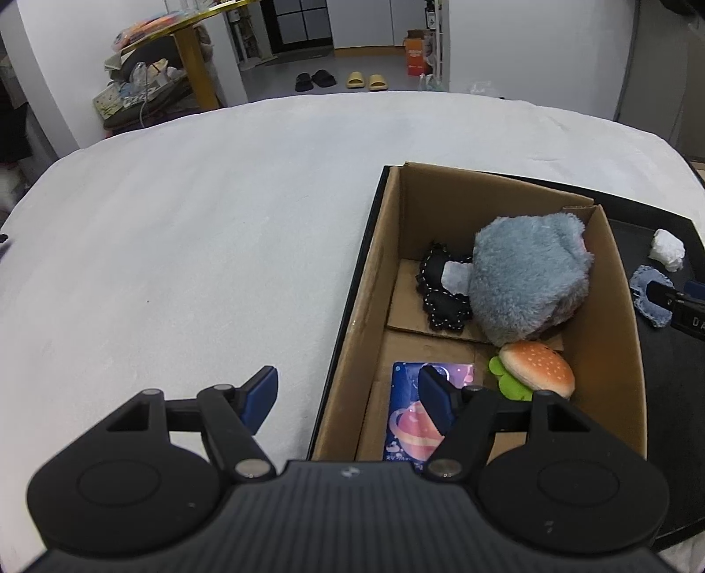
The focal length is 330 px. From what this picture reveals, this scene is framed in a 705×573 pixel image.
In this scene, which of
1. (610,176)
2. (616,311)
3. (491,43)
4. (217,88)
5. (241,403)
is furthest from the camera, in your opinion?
(217,88)

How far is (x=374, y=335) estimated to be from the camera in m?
0.176

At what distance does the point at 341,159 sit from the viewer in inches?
14.89

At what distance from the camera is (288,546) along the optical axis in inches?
1.49

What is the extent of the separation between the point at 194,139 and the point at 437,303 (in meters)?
0.523

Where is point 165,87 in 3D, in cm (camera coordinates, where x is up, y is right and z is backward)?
(77.3, -69.2, -92.9)

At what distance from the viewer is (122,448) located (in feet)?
0.177

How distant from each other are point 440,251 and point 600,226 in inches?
4.48

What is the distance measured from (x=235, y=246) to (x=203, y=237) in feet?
0.159

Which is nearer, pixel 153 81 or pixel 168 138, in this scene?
pixel 168 138

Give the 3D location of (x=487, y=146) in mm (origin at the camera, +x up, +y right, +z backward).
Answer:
(186, 179, -368)

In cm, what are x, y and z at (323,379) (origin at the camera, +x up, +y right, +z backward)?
(-6.0, -1.7, -21.8)

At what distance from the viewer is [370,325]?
0.506ft

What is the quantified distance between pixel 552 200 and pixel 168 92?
1.289 m

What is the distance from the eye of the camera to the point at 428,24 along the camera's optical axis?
3.720ft

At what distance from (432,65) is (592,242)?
1740mm

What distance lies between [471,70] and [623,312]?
52.68 inches

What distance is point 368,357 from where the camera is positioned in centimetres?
16.3

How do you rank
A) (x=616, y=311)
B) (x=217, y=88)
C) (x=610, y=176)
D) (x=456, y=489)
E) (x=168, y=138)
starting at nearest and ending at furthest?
1. (x=456, y=489)
2. (x=616, y=311)
3. (x=610, y=176)
4. (x=168, y=138)
5. (x=217, y=88)

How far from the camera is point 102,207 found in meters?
0.422

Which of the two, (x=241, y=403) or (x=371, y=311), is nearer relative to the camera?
(x=241, y=403)

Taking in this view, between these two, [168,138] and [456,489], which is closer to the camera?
[456,489]

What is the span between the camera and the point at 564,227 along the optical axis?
6.12 inches
